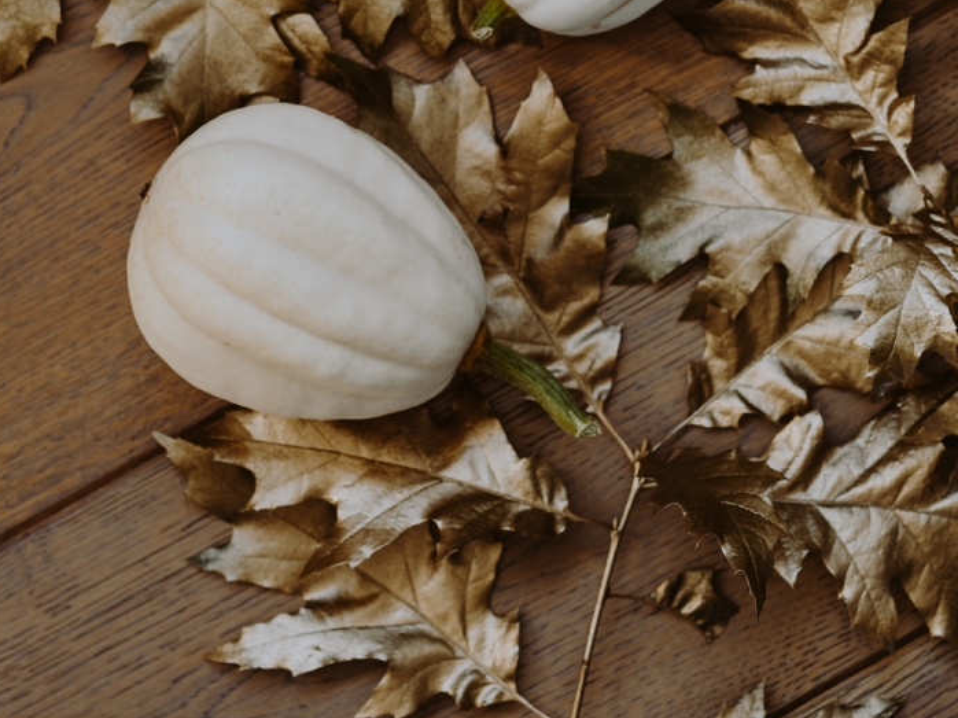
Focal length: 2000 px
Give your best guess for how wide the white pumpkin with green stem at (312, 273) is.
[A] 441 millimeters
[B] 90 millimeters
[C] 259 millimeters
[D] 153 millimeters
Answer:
B
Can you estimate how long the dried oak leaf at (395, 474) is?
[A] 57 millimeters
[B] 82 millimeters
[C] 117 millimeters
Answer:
C
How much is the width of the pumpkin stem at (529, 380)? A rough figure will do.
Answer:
10 millimeters.
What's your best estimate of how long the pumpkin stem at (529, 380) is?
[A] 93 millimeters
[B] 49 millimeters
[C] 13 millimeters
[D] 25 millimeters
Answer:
B
